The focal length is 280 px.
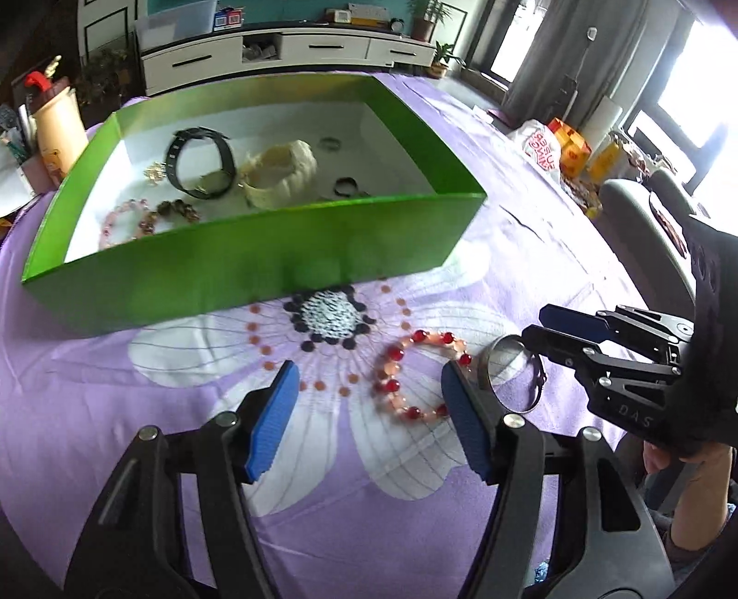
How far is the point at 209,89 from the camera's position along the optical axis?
184mm

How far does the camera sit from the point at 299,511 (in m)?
0.111

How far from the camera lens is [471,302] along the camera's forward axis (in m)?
0.198

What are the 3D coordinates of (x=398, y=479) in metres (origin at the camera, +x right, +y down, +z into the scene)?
(0.016, 0.102, 0.129)

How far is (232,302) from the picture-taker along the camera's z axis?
15.4cm

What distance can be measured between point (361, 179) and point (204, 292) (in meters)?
0.167

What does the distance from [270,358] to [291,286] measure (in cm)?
4.4

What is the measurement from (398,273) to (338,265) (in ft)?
0.165

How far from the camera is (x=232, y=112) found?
21.7cm

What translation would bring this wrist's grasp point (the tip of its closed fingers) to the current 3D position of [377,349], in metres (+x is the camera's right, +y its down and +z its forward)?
(0.005, 0.000, 0.036)

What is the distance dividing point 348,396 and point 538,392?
0.450 ft

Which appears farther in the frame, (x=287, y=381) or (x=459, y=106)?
(x=459, y=106)

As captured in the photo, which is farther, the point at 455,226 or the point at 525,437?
the point at 455,226

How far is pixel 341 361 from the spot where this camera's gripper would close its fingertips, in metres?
0.033

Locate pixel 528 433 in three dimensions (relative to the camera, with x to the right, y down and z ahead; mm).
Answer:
(45, 40, 64)

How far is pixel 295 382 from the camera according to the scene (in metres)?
0.111

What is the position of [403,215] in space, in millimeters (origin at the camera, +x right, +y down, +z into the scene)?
(17, -38, 139)

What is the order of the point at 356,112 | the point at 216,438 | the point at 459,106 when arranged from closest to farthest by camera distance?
the point at 216,438 → the point at 356,112 → the point at 459,106

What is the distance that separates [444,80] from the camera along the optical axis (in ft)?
6.559

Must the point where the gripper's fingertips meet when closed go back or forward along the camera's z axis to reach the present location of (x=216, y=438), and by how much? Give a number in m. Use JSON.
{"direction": "back", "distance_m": 0.068}

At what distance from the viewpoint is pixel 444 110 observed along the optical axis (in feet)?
1.303

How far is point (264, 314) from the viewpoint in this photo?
162mm

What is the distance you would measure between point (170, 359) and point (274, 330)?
0.225ft

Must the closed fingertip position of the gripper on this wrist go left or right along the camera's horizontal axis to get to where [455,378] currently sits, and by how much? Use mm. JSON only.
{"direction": "right", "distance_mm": 33}

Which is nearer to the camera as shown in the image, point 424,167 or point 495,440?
point 495,440

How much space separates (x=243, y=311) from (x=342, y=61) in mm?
2013

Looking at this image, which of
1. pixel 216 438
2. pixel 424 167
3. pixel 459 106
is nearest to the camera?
pixel 216 438
